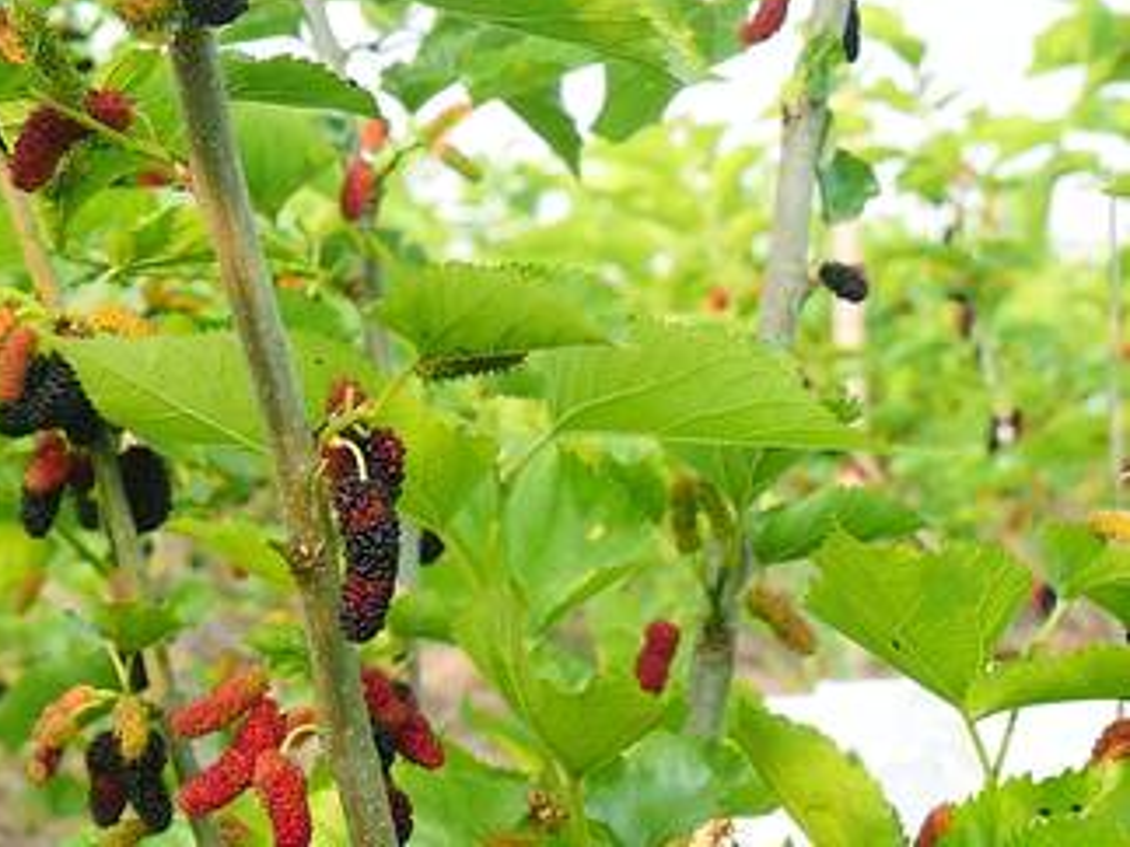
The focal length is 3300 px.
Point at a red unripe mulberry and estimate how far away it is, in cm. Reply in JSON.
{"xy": [236, 761], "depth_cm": 71.8}
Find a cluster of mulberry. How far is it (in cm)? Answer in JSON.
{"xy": [365, 516], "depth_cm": 66.0}
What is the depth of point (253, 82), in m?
0.73
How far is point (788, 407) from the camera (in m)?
0.72
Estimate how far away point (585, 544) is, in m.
0.89
